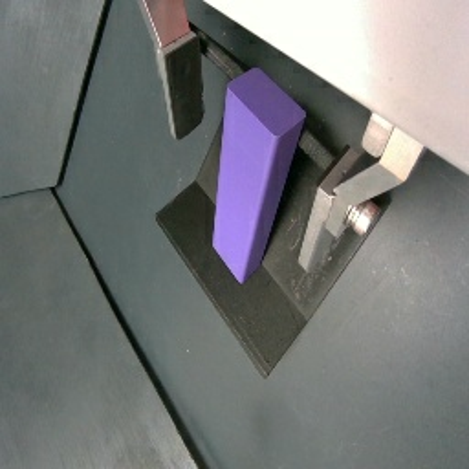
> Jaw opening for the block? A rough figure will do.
0.04 m
